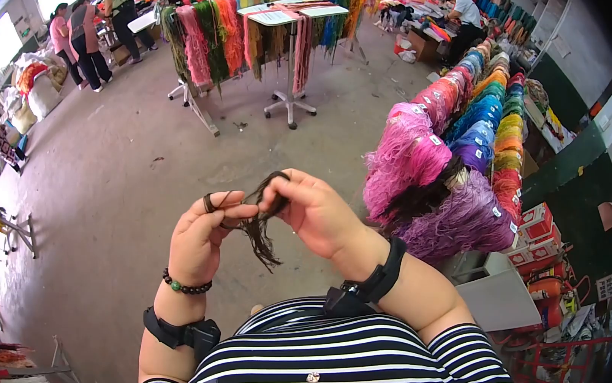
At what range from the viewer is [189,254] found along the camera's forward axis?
9.28 inches

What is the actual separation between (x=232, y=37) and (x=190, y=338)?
1.542 meters

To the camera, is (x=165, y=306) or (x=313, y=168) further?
(x=313, y=168)

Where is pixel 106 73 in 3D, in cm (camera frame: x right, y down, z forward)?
(-286.5, -181.4, 213.9)

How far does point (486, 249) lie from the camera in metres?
0.463

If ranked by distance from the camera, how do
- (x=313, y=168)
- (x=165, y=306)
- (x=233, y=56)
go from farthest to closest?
(x=313, y=168) > (x=233, y=56) > (x=165, y=306)

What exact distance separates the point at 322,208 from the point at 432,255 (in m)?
0.633

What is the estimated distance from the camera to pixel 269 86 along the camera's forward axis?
1946mm

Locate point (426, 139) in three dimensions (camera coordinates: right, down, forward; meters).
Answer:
(0.282, -0.123, 0.486)

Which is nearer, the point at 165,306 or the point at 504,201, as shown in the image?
the point at 165,306

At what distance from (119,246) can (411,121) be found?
1.917 m

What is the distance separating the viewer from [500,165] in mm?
697

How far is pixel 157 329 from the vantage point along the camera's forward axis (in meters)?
0.218

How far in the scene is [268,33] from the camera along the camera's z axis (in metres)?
1.370

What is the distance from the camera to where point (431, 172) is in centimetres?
50.0

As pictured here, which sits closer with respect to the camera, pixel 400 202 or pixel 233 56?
pixel 400 202

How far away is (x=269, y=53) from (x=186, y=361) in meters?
1.868

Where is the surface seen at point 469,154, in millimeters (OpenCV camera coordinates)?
(422, -102, 488)

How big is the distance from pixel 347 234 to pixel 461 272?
5.758 ft

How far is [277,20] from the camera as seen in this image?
1.004 metres

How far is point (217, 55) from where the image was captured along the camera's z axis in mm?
1235

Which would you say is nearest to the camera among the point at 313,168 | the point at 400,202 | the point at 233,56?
the point at 400,202

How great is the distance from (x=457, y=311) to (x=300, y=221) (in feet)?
0.884
